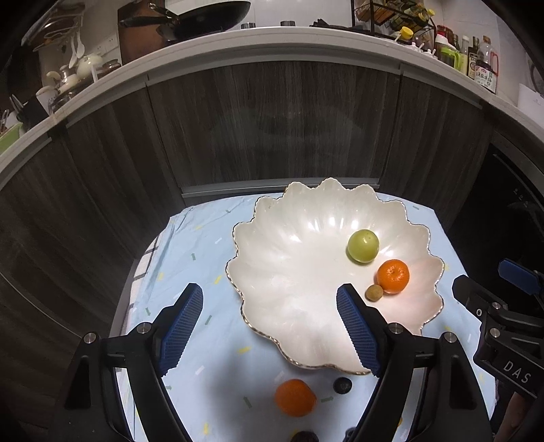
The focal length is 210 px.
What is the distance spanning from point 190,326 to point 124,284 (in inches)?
35.21

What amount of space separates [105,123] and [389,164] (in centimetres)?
79.6

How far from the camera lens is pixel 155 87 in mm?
340

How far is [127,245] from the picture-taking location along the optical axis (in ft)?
2.482

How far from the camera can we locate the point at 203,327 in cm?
24.1

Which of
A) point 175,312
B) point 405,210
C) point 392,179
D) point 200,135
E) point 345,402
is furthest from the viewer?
point 392,179

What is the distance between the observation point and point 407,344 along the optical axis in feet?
0.192

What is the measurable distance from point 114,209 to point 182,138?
0.416m

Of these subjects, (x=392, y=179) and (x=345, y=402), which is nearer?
(x=345, y=402)

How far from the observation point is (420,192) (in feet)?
1.833

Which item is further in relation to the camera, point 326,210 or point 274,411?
point 326,210

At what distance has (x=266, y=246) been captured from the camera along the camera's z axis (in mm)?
300

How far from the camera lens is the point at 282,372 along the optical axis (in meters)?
0.202

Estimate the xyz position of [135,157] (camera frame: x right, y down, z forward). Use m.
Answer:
(-0.373, -0.205, 0.472)

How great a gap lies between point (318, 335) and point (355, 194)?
227mm

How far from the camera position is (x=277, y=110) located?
409mm

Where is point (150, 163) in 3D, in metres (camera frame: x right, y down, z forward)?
(-0.331, -0.187, 0.491)

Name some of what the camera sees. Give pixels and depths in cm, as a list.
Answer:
- small brown fruit (374,292): 23.8 cm
- light blue patterned cloth (204,258): 31.9 cm
- blueberry (342,386): 17.5 cm
- green fruit (363,245): 26.9 cm
- white scalloped bowl (289,272): 29.3 cm
